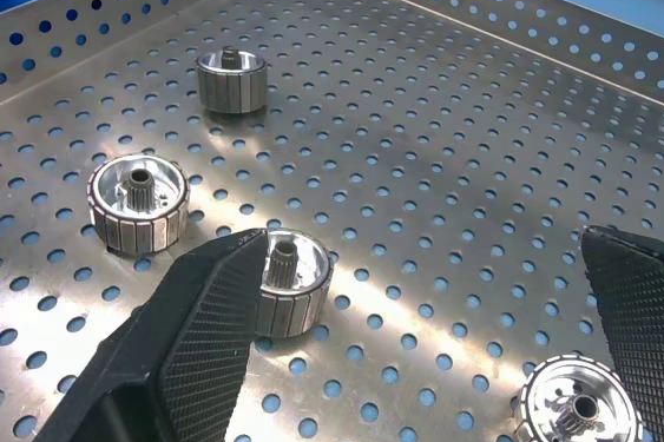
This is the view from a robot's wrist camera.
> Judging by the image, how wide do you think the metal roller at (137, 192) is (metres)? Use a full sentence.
The span of the metal roller at (137, 192) from edge to edge is 0.041 metres.
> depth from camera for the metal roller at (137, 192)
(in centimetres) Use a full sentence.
Along the camera's viewing axis, the metal roller at (137, 192) is 20.4 centimetres out.
